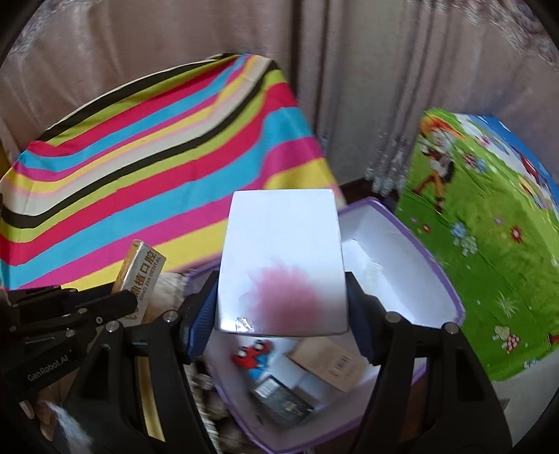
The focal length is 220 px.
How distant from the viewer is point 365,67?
1.966 ft

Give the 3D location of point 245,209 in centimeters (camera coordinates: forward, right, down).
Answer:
(12.0, -2.1, -0.5)

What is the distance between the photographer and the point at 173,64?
488 millimetres

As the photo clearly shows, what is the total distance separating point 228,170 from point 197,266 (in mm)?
170

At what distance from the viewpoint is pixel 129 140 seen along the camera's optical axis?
0.461m

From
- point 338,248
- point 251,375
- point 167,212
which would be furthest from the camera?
point 167,212

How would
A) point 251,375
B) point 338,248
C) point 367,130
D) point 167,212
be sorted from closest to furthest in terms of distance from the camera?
point 338,248
point 251,375
point 167,212
point 367,130

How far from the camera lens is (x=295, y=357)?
9.15 inches

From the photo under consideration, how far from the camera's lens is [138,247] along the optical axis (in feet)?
0.448

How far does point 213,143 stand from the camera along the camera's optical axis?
40.4cm

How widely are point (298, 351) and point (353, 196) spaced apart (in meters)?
0.964

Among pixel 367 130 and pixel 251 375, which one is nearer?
pixel 251 375

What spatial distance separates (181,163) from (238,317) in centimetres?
37.3

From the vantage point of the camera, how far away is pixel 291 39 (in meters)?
0.430

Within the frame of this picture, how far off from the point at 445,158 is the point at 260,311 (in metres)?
0.527

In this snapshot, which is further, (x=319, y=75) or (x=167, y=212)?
(x=319, y=75)

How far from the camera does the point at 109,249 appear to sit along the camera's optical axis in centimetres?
25.5

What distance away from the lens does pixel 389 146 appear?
882mm

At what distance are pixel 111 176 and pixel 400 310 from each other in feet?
2.123

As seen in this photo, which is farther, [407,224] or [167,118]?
[407,224]

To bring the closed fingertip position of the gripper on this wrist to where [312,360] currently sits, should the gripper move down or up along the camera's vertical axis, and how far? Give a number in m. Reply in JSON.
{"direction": "down", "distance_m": 0.145}

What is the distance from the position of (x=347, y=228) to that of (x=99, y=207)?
0.474 metres

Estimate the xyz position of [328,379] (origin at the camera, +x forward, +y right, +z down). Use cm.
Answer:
(21.0, 5.8, 20.4)

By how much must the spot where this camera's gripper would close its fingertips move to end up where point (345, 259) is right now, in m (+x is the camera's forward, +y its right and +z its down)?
(0.246, 0.113, 0.039)

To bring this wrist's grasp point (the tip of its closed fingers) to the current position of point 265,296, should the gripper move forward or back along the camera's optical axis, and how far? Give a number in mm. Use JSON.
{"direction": "back", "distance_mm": 34}

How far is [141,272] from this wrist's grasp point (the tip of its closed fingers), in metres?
0.112

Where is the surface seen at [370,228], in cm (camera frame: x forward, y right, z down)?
(34.8, 15.1, 1.8)
